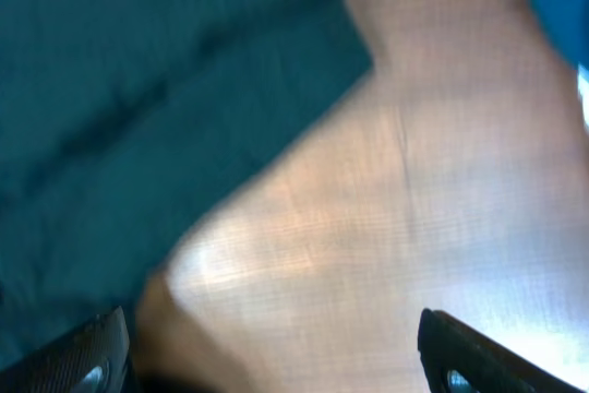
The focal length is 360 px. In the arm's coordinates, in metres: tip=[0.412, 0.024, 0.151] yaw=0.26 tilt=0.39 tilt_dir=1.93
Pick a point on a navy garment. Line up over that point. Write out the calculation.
Navy garment: pixel (587, 25)
Where the gripper would land: (290, 236)
Error right in the image ≈ 0.179 m
Error up in the image ≈ 0.133 m
Image right, in the arm's axes = (cos(yaw), sin(yaw)) = (cos(0.26), sin(0.26)) = (0.966, 0.257)
Image up, in the arm's axes = (-sin(yaw), cos(yaw)) = (-0.257, 0.966)
Move = error right × image right + error up × image up = 0.179 × (0.966, 0.257) + 0.133 × (-0.257, 0.966) = (0.139, 0.174) m
New position = tip + move = (0.412, 0.024) + (0.139, 0.174) = (0.551, 0.198) m
Length of the move = √(0.139² + 0.174²) = 0.223 m
Lined up to begin with (within 0.02 m)? 0.223 ≥ 0.02, so no
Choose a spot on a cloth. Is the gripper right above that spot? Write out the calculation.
Cloth: pixel (120, 104)
Where the gripper would land: (290, 236)
Error right in the image ≈ -0.123 m
Error up in the image ≈ 0.094 m
Image right, in the arm's axes = (cos(yaw), sin(yaw)) = (cos(0.26), sin(0.26)) = (0.966, 0.257)
Image up, in the arm's axes = (-sin(yaw), cos(yaw)) = (-0.257, 0.966)
Move = error right × image right + error up × image up = -0.123 × (0.966, 0.257) + 0.094 × (-0.257, 0.966) = (-0.143, 0.059) m
New position = tip + move = (0.412, 0.024) + (-0.143, 0.059) = (0.269, 0.083) m
Length of the move = √((-0.143)² + 0.059²) = 0.155 m
Lined up (within 0.02 m)? 0.155 ≥ 0.02, so no
